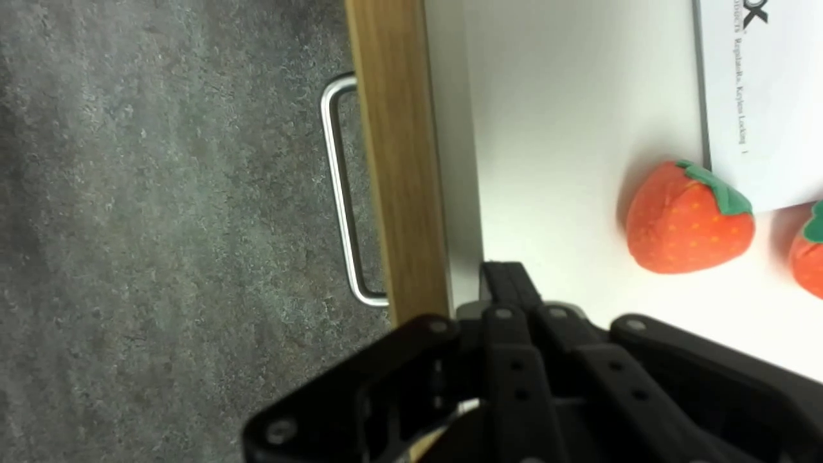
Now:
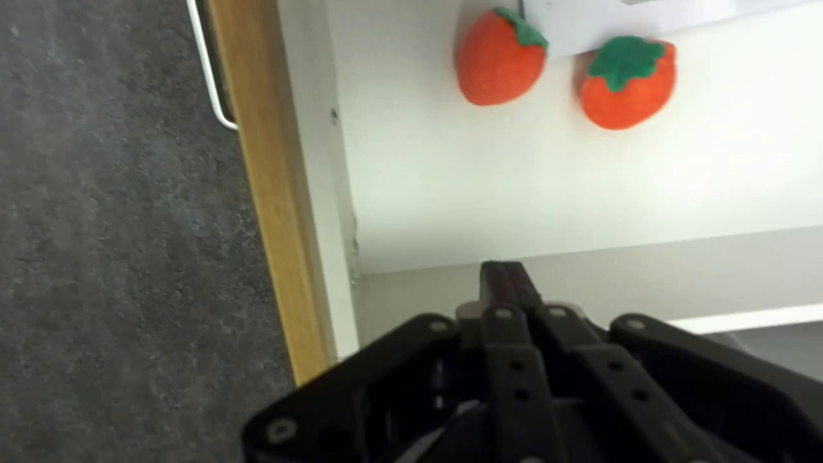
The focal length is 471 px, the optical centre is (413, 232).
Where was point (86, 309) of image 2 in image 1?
[177, 388]
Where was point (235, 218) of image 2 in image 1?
[320, 307]
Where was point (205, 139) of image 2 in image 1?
[296, 228]
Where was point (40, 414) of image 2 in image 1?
out of view
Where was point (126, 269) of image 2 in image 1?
[216, 351]
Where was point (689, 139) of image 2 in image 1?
out of view
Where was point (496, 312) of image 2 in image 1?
on the gripper
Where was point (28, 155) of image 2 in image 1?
[142, 242]
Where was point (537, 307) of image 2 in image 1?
on the gripper
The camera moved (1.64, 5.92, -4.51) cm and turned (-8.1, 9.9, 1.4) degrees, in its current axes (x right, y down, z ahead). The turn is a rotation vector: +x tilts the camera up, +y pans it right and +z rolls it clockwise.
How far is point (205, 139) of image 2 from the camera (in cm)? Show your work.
Match in image 1: (296, 228)
Lens distortion: small
Corrected for the turn = (296, 228) rotated by (8.1, -9.9, -1.4) degrees = (202, 163)
Shift in y = 163 − 139 = 24 px
Pixels from centre = 163 − 232 = -69 px
Depth = (focal length × move down − pixels from centre × move ahead) / shift = (471 × 5.92 − (-69) × (-4.51)) / 24 = (2788.32 − 311.19) / 24 = 2477.13 / 24 = 103.2 cm
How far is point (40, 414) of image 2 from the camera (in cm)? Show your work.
Match in image 1: out of view, so can't triangulate
Depth ≈ 132.1 cm
